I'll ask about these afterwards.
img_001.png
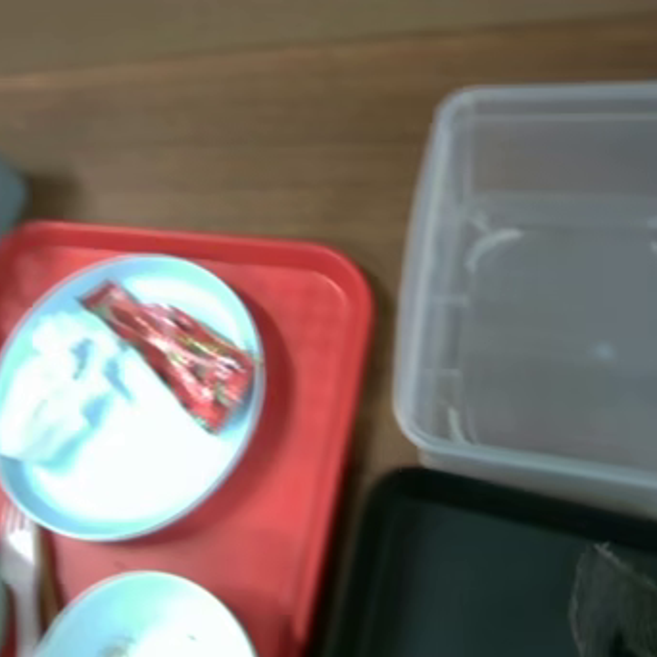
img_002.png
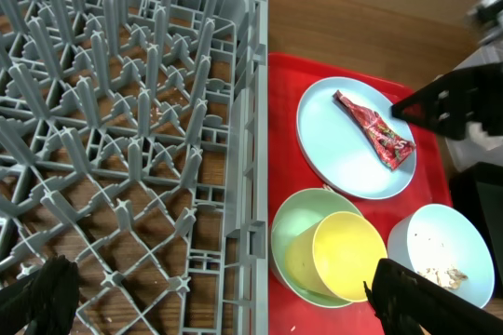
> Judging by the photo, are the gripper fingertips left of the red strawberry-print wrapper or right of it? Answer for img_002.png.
left
